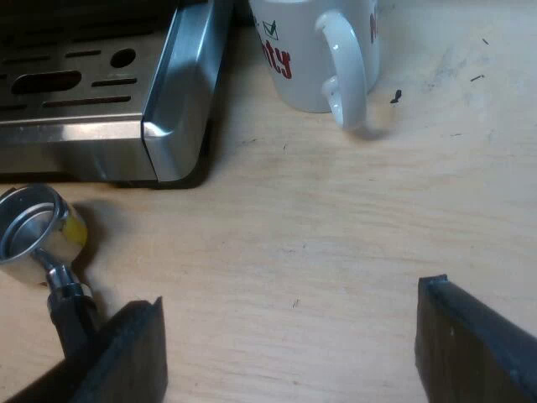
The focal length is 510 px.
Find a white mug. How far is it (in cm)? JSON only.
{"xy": [320, 44], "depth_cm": 31.3}
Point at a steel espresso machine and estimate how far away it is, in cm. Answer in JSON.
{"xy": [109, 80], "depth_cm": 34.7}
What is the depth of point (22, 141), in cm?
34.2
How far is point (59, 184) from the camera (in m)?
0.384
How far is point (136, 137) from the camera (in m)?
0.319
